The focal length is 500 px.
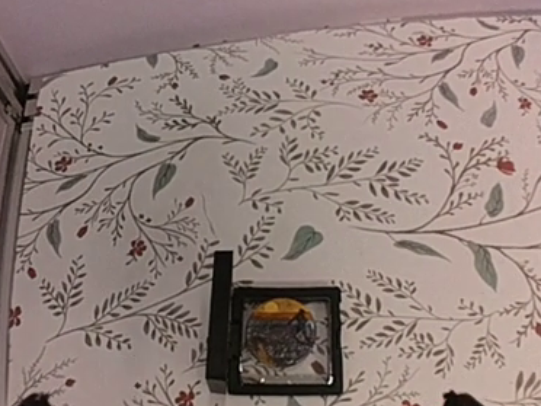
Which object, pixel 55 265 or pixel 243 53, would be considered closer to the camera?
pixel 55 265

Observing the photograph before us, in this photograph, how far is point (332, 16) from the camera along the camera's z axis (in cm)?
45.6

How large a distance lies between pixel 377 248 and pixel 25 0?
36.3 centimetres

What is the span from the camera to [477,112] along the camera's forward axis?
389mm

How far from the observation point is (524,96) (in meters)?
0.395

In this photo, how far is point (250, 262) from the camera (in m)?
0.337

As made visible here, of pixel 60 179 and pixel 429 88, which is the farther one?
pixel 429 88

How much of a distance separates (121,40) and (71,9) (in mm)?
59

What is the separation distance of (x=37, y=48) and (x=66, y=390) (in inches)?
12.58

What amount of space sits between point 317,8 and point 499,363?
344 millimetres

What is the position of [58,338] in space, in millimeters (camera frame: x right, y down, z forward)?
(-145, 96, 315)

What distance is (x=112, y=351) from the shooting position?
12.18 inches

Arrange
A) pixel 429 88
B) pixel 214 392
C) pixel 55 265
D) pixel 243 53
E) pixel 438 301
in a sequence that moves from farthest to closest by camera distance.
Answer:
pixel 243 53
pixel 429 88
pixel 55 265
pixel 438 301
pixel 214 392

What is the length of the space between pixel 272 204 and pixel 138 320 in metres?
0.125

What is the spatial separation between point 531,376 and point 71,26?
47.3cm

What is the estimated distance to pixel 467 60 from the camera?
1.371 feet

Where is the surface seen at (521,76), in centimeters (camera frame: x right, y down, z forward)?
(23.2, -11.3, 40.7)

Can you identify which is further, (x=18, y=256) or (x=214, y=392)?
(x=18, y=256)

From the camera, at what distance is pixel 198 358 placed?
307mm

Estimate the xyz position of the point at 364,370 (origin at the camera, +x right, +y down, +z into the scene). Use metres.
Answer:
(0.059, 0.105, 0.297)

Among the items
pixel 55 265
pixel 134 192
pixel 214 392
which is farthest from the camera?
pixel 134 192

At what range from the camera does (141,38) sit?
0.445m

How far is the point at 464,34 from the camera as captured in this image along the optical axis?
434 mm
